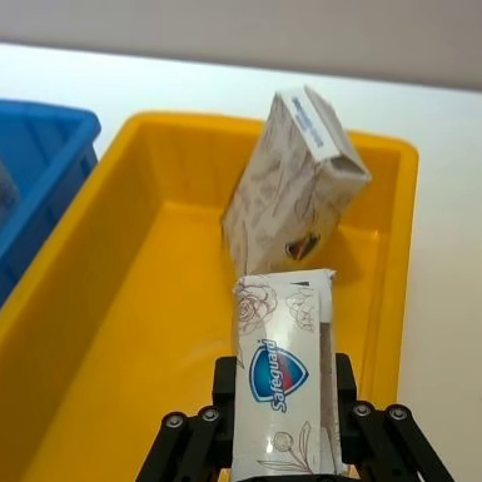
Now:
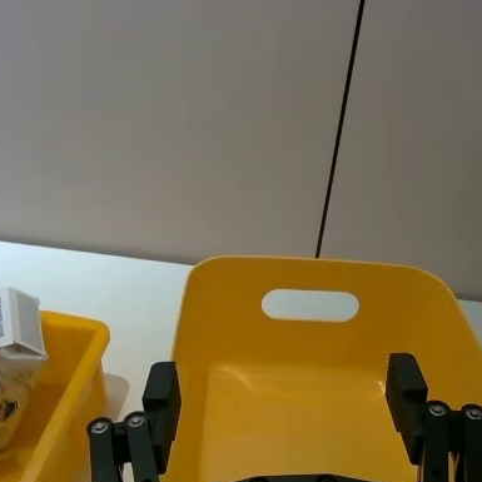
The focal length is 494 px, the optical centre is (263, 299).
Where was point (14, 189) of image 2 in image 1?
out of view
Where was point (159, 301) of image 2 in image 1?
[413, 131]
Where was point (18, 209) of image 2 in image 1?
[231, 17]
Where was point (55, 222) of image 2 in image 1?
[275, 33]
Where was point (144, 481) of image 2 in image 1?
on the gripper
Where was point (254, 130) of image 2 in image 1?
out of view
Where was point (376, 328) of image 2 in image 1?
out of view
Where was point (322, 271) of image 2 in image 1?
out of view
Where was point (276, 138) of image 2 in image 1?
out of view
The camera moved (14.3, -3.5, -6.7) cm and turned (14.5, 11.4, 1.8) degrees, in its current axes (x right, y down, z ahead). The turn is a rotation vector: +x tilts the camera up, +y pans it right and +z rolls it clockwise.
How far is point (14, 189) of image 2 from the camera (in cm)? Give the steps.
Same point in image 1: out of view, so can't triangulate
Depth ≈ 52.0 cm
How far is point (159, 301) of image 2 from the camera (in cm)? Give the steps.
Same point in image 1: (413, 131)
Lens distortion: small
With the camera's turn undone = (413, 131) rotated by (-14.5, -11.4, -1.8) degrees = (302, 263)
Shift in x = 302 - 159 = 143 px
Pixels from centre = 302 - 263 = 39 px
Depth = (focal length × move right - pixels from centre × move ahead) / shift = (494 × 14.3 - 39 × (-6.7)) / 143 = (7064.2 - (-261.3)) / 143 = 7325.5 / 143 = 51.2 cm
